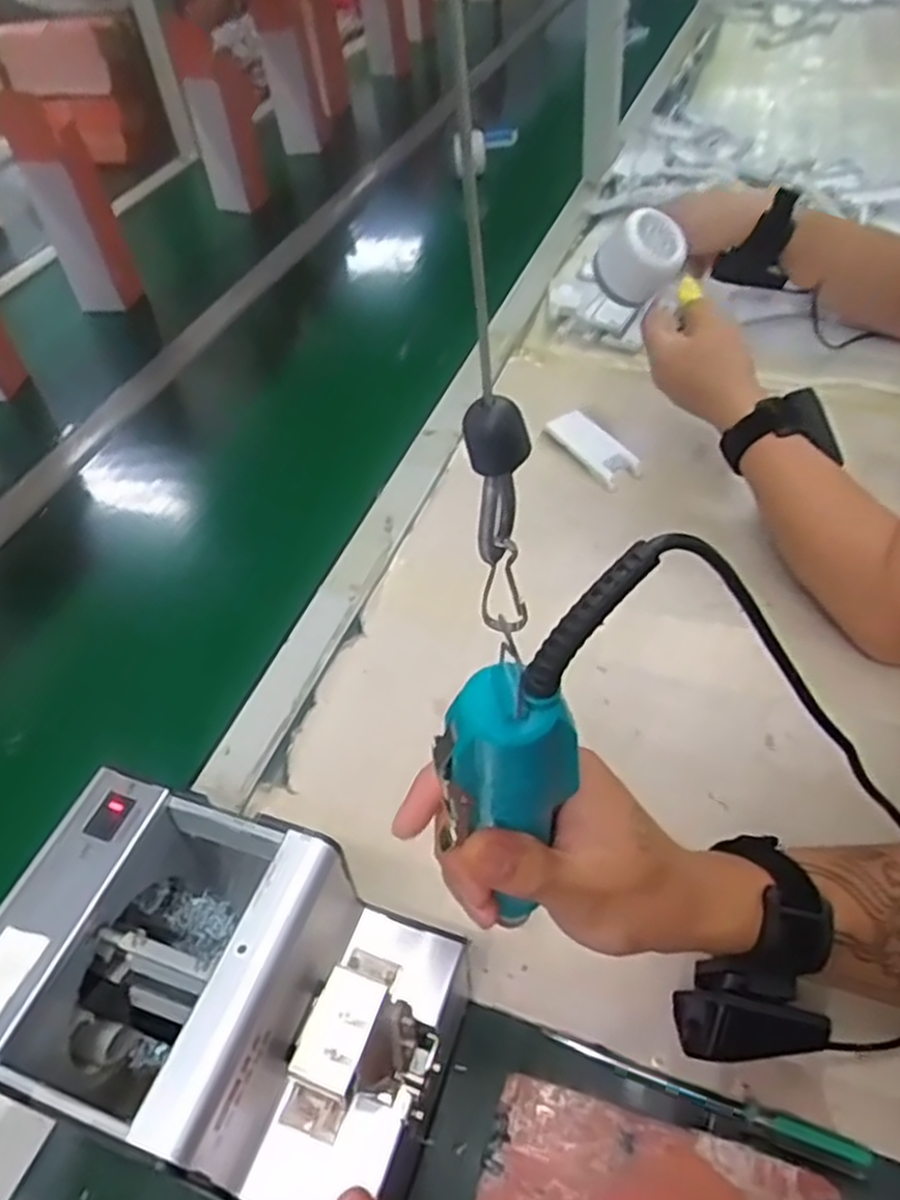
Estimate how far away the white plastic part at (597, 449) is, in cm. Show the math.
Opposite edges: (562, 414), (635, 476)
Real size ≈ 8.5 cm
Size in pixels = √((635 - 562)² + (476 - 414)²) = 96 px
Focal length ≈ 810 px
Distance = focal length · real size / size in pixels = 810 · 8.5 / 96 = 71.7 cm
